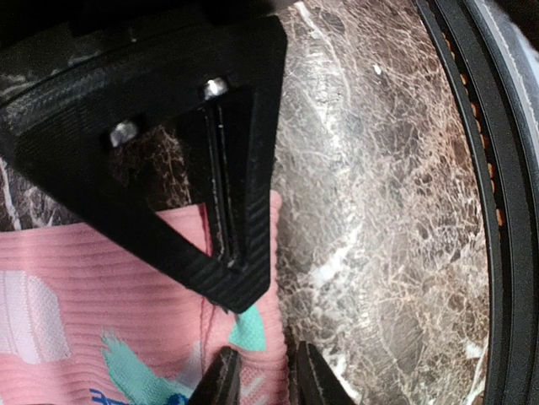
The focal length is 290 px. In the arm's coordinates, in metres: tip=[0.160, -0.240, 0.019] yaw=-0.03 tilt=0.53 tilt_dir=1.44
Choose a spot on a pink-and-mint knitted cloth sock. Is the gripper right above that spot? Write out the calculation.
Pink-and-mint knitted cloth sock: pixel (99, 329)
Where the gripper would land: (269, 357)
Offset right in the image ≈ -0.066 m
Offset up in the image ≈ 0.006 m
Image right, in the arm's axes = (cos(yaw), sin(yaw)) = (cos(-0.03), sin(-0.03)) = (1.000, -0.030)
Image up, in the arm's axes = (-sin(yaw), cos(yaw)) = (0.030, 1.000)
Move = offset right * image right + offset up * image up = -0.066 * (1.000, -0.030) + 0.006 * (0.030, 1.000) = (-0.066, 0.008) m
Goal = tip + move = (0.160, -0.240) + (-0.066, 0.008) = (0.094, -0.232) m
Distance to move = sqrt((-0.066)^2 + 0.008^2) = 0.066 m
Lined up (within 0.02 m)? 0.066 >= 0.02, so no
